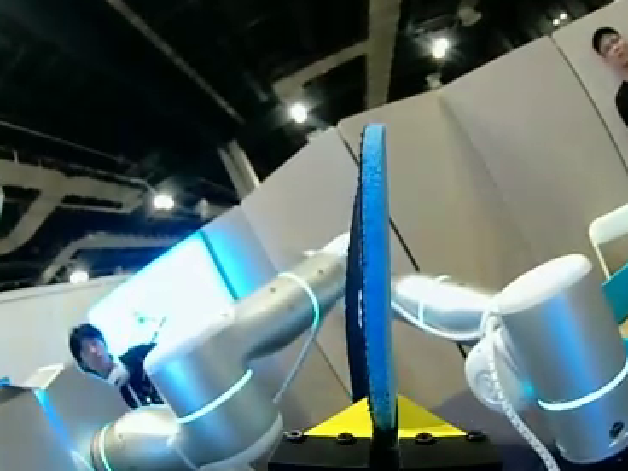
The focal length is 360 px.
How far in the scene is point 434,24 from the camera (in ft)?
15.55

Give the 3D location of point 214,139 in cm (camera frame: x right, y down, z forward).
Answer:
(-177.3, -166.6, 594.4)

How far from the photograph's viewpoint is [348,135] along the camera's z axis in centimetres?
175.0

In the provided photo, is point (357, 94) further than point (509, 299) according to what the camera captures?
Yes

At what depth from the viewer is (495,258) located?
69.22 inches

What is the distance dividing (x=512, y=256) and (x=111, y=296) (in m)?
2.43

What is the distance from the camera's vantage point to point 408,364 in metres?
1.74

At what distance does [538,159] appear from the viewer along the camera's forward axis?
171.0 centimetres

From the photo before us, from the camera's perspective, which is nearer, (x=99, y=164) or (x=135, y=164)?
(x=99, y=164)

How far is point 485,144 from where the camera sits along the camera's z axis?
6.006 ft

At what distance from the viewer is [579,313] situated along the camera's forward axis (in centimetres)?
21.5

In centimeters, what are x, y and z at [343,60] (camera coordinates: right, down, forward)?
(35.4, -272.9, 513.1)

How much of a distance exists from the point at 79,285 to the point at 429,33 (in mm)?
5955

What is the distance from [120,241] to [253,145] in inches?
116.34

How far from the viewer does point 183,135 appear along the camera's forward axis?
5487mm

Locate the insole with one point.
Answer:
(372, 256)

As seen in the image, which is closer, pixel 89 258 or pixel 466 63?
pixel 466 63

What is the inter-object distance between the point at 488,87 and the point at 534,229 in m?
0.88
